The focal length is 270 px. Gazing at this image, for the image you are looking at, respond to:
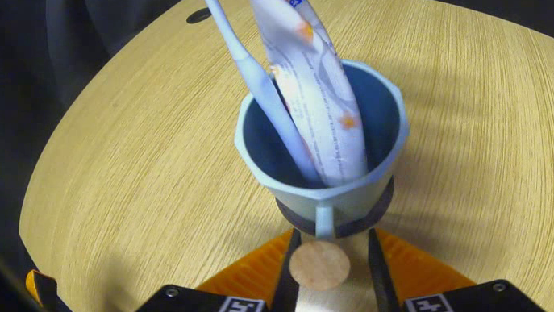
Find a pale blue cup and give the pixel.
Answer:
(336, 192)

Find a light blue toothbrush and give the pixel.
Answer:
(231, 43)

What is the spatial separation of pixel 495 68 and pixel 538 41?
13.8cm

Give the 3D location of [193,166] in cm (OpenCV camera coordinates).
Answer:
(-7.9, 1.3, 23.4)

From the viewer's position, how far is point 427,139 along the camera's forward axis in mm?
187

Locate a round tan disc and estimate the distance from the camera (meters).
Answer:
(321, 267), 0.093 meters

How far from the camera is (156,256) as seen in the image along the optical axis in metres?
0.20

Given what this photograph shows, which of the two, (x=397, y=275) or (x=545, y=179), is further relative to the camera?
(x=545, y=179)

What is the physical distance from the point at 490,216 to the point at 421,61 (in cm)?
19.0

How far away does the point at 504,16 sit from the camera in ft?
0.66

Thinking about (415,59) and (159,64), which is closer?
(415,59)

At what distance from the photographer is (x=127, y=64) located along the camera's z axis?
0.36 metres

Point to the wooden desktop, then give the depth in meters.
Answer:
[133,164], 0.258 meters

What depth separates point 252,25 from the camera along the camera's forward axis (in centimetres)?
31.7

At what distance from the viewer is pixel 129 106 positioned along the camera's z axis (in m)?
0.31

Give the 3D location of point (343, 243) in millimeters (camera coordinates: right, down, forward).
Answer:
(45, 74, 174)

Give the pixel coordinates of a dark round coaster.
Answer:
(380, 211)

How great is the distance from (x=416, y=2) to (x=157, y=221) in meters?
0.45

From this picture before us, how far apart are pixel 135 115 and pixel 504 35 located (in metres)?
0.50

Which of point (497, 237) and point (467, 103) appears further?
point (467, 103)

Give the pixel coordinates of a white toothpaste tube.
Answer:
(308,69)

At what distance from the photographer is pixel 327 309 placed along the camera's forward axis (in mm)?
155

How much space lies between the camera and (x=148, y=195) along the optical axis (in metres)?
0.23
